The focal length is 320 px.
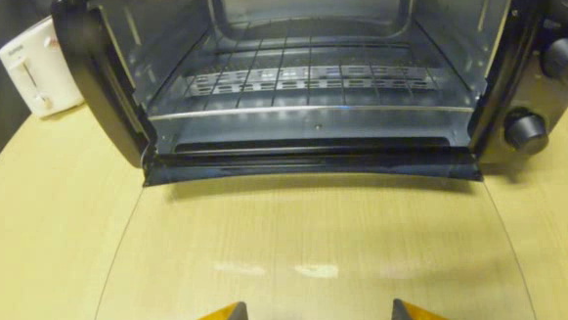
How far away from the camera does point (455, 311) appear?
172 mm

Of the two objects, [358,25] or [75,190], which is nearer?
[75,190]

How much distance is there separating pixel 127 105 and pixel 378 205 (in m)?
0.211

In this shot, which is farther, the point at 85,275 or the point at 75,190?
the point at 75,190

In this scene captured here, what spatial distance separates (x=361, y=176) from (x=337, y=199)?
33 millimetres

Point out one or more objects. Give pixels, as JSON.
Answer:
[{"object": "toaster oven", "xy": [319, 60]}, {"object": "glass door", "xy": [319, 255]}, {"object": "desk", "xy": [23, 237]}]

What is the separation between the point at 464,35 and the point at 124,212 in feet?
1.146

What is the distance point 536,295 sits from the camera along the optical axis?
0.533 feet

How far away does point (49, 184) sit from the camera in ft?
1.087

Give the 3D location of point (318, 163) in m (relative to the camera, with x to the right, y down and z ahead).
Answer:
(0.026, 0.003, 0.240)

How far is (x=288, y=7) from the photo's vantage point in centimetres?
36.3

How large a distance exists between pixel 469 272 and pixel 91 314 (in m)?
0.308

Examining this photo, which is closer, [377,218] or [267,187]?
[377,218]

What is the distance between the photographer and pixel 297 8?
1.197 ft

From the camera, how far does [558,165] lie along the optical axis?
0.808 feet

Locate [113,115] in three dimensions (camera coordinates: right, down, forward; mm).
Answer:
(-123, -39, 207)

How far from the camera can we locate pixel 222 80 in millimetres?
304

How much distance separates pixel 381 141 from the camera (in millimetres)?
235
